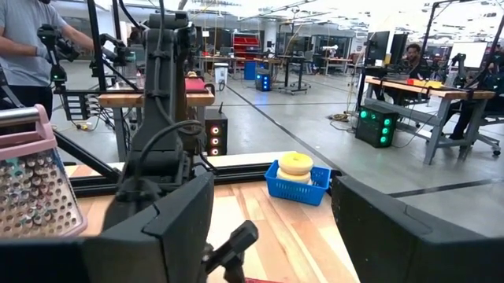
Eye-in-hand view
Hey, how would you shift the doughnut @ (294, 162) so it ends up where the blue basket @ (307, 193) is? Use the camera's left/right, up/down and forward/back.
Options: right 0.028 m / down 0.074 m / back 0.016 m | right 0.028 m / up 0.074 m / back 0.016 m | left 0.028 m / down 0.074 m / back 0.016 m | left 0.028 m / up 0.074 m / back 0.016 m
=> right 0.028 m / down 0.074 m / back 0.016 m
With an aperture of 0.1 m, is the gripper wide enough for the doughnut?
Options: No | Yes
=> Yes
